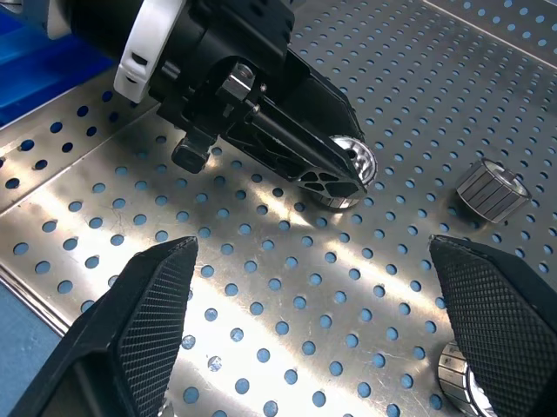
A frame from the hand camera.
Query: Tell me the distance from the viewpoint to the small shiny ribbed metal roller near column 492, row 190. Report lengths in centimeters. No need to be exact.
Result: 20
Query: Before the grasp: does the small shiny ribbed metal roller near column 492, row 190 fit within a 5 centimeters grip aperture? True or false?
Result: true
